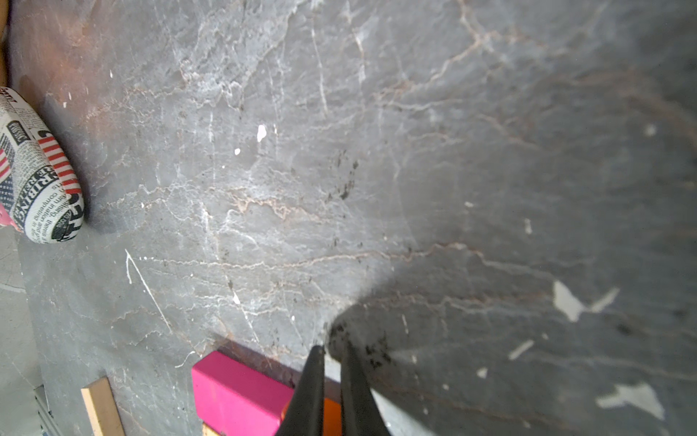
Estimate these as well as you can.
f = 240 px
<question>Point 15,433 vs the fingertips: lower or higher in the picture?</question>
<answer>Lower</answer>
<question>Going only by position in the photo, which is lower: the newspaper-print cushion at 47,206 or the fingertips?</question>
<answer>The fingertips</answer>
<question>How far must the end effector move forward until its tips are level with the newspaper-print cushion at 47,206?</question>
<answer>99 mm</answer>
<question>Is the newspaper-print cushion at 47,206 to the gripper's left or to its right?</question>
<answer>Left</answer>
